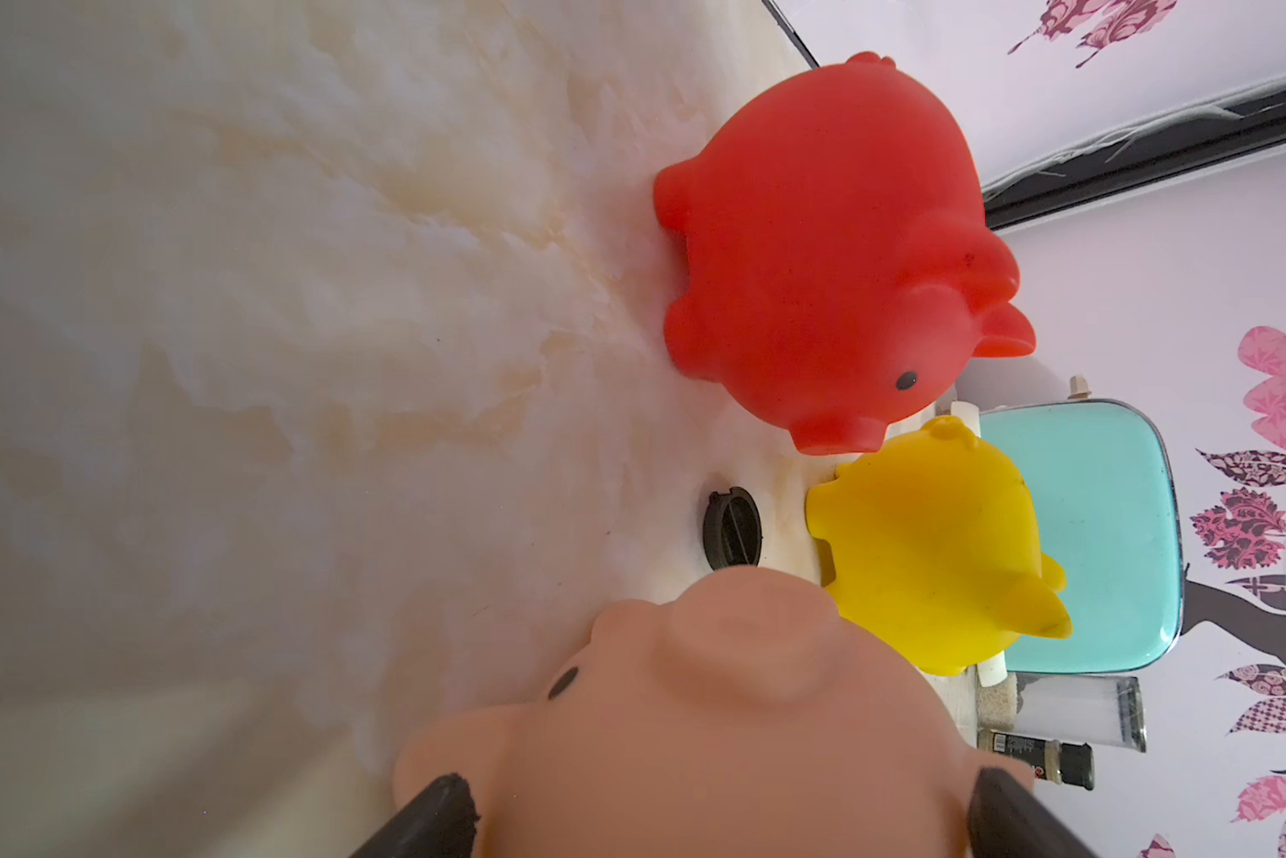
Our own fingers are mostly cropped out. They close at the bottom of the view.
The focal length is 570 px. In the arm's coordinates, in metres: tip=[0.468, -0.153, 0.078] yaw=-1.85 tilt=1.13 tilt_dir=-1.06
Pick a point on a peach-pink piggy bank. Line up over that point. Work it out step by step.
Peach-pink piggy bank: pixel (711, 789)
Spot straight below the gripper: (712, 806)
Offset right in the picture ≈ -0.010 m
Offset up in the picture ≈ 0.005 m
Picture right, in the arm's axes = (cos(yaw), sin(yaw)) = (cos(-1.85), sin(-1.85)) = (-0.276, -0.961)
Picture up, in the arm's axes = (-sin(yaw), cos(yaw)) = (0.961, -0.276)
Move = offset right × picture right + offset up × picture up = -0.010 × (-0.276, -0.961) + 0.005 × (0.961, -0.276) = (0.008, 0.008) m
Goal = tip + move = (0.468, -0.153) + (0.008, 0.008) = (0.476, -0.145) m
Distance to move = √(0.008² + 0.008²) = 0.011 m
Lined up already (within 0.02 m)? 0.011 < 0.02, so yes
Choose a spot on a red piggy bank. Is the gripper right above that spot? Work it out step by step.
Red piggy bank: pixel (827, 256)
Spot straight below the gripper: (712, 806)
Offset right in the picture ≈ 0.053 m
Offset up in the picture ≈ 0.126 m
Picture right, in the arm's axes = (cos(yaw), sin(yaw)) = (cos(-1.85), sin(-1.85)) = (-0.276, -0.961)
Picture up, in the arm's axes = (-sin(yaw), cos(yaw)) = (0.961, -0.276)
Move = offset right × picture right + offset up × picture up = 0.053 × (-0.276, -0.961) + 0.126 × (0.961, -0.276) = (0.106, -0.086) m
Goal = tip + move = (0.468, -0.153) + (0.106, -0.086) = (0.574, -0.239) m
Distance to move = √(0.106² + (-0.086)²) = 0.136 m
Lined up (within 0.02 m)? 0.136 ≥ 0.02, so no
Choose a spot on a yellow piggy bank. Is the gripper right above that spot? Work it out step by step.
Yellow piggy bank: pixel (932, 545)
Spot straight below the gripper: (712, 806)
Offset right in the picture ≈ 0.185 m
Offset up in the picture ≈ 0.061 m
Picture right, in the arm's axes = (cos(yaw), sin(yaw)) = (cos(-1.85), sin(-1.85)) = (-0.276, -0.961)
Picture up, in the arm's axes = (-sin(yaw), cos(yaw)) = (0.961, -0.276)
Move = offset right × picture right + offset up × picture up = 0.185 × (-0.276, -0.961) + 0.061 × (0.961, -0.276) = (0.008, -0.195) m
Goal = tip + move = (0.468, -0.153) + (0.008, -0.195) = (0.476, -0.348) m
Distance to move = √(0.008² + (-0.195)²) = 0.195 m
Lined up (within 0.02 m)? 0.195 ≥ 0.02, so no
